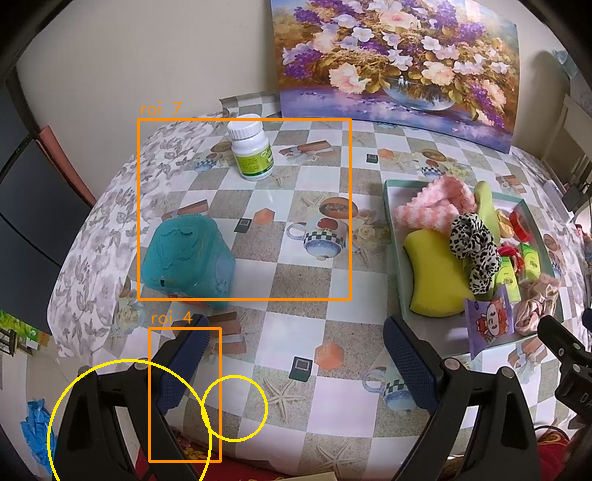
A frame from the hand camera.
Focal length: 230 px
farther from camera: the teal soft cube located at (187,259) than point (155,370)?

Yes

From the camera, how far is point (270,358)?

0.220 meters

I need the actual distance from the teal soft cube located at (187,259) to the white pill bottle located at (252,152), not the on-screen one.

0.194 meters

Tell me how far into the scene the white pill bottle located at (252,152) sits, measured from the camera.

0.303 meters

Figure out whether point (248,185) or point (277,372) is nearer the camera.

Point (277,372)

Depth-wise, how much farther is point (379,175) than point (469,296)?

0.146 meters

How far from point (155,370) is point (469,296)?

0.263 meters

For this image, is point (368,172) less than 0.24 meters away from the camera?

No

